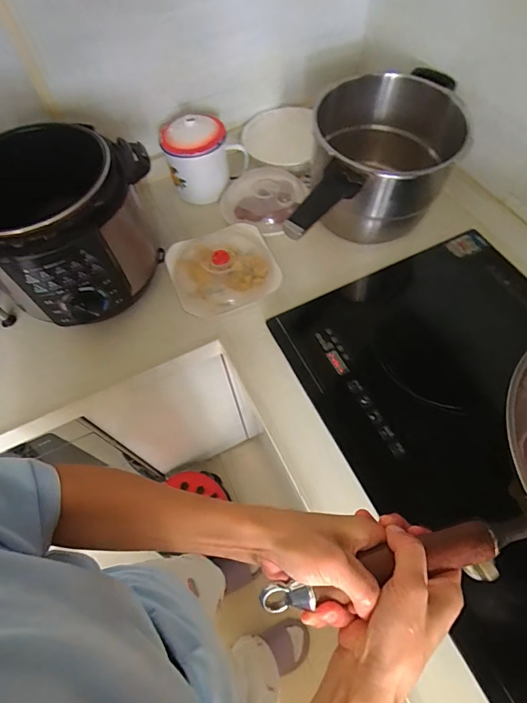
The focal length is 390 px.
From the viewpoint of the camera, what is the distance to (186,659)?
0.38 metres

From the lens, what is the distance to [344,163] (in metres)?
0.58

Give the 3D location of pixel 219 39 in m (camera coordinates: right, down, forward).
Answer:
(-0.079, -0.552, 0.685)

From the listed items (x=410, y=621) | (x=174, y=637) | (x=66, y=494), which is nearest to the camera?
(x=410, y=621)

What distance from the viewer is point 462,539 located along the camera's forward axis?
30.5cm

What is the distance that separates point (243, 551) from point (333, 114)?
69.5cm

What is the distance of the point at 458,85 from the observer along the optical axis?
67.0 cm

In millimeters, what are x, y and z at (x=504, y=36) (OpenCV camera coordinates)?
(363, -475, 584)

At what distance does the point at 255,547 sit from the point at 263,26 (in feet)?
3.01

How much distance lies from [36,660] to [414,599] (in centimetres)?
22.8

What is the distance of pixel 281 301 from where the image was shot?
0.65 metres

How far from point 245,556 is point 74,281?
0.43 meters

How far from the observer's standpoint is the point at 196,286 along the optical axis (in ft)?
2.25

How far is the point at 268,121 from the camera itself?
2.828 ft

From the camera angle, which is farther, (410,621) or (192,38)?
(192,38)

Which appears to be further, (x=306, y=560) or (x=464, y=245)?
(x=464, y=245)

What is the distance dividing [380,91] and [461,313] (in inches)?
16.03

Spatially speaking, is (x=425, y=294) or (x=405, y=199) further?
(x=425, y=294)

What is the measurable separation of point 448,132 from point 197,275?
460 millimetres

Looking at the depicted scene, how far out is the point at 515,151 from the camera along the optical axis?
0.61 m

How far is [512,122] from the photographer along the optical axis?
23.74 inches

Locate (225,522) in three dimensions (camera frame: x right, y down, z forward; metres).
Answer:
(-0.029, 0.133, 0.302)

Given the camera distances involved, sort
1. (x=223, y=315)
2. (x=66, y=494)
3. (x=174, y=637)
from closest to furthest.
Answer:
(x=66, y=494), (x=174, y=637), (x=223, y=315)
